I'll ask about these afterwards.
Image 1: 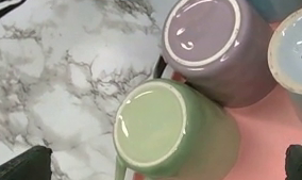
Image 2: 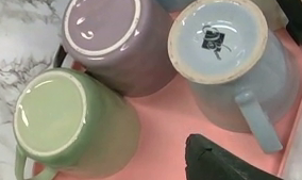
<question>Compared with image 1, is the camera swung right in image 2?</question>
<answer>Yes</answer>
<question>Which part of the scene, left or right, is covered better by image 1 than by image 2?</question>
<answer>Left</answer>
